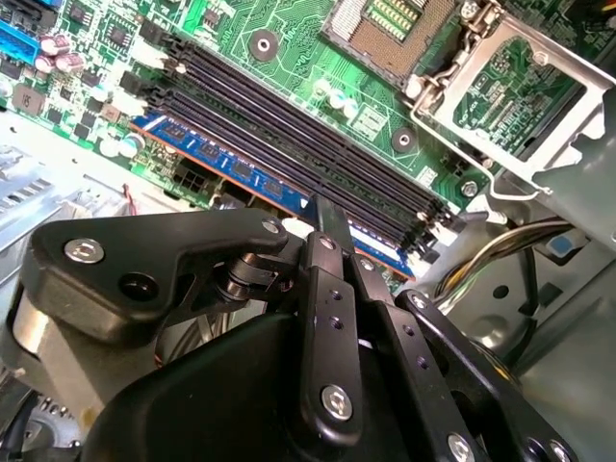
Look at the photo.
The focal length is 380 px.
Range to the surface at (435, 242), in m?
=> approximately 0.185 metres
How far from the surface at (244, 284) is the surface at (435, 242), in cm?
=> approximately 11.2 centimetres
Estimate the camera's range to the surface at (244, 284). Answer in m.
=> approximately 0.106 metres
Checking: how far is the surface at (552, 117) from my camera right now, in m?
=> approximately 0.175 metres
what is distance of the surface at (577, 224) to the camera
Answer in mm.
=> approximately 149 millimetres
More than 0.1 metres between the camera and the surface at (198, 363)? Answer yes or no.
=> no
